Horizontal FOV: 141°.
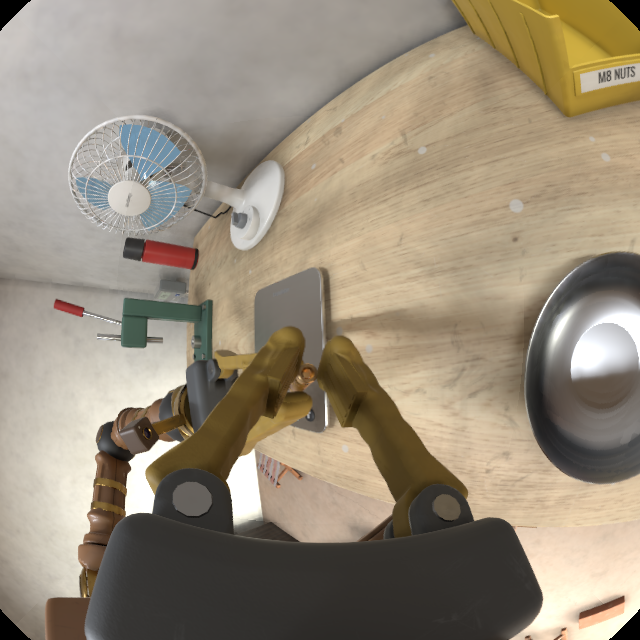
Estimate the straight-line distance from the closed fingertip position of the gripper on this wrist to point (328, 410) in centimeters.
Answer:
19.7

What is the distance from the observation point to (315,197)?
37.8cm

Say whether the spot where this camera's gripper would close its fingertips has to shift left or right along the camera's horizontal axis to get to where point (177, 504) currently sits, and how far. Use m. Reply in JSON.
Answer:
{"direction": "left", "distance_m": 0.025}

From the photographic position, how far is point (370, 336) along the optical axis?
0.289 meters

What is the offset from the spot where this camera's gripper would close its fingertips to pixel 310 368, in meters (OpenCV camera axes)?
(0.000, 0.007, 0.000)

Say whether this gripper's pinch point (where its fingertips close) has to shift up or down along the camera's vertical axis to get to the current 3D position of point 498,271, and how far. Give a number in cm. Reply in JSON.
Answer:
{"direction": "up", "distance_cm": 6.1}

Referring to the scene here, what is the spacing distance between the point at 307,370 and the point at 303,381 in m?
0.010

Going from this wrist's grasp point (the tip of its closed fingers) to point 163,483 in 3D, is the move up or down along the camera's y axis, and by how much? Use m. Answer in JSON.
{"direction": "down", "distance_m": 0.019}

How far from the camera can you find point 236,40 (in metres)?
0.221

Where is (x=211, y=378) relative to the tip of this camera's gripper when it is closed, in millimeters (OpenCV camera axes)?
(-90, 33, 76)

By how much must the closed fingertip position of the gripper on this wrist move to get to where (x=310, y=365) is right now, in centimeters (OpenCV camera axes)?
(0.0, 0.6, 0.0)

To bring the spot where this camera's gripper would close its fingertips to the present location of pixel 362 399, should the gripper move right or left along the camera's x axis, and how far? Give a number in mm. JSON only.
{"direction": "right", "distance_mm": 22}

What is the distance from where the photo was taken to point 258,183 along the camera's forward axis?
1.529 ft

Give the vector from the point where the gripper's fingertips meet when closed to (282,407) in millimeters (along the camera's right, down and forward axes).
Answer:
(-17, 32, 9)

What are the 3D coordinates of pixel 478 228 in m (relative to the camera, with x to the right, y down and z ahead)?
(0.149, -0.086, 0.203)

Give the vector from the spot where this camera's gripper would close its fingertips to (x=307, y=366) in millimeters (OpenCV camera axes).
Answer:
(-2, 6, -1)

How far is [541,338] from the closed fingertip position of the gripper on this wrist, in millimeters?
162

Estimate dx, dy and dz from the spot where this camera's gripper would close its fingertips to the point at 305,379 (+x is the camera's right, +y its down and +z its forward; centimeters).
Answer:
(-0.3, 1.2, -0.4)
